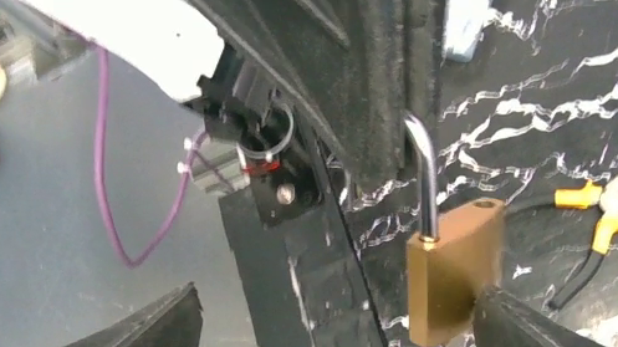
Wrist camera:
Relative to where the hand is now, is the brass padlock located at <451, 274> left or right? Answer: right
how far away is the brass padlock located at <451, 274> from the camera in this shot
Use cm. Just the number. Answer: 14.1
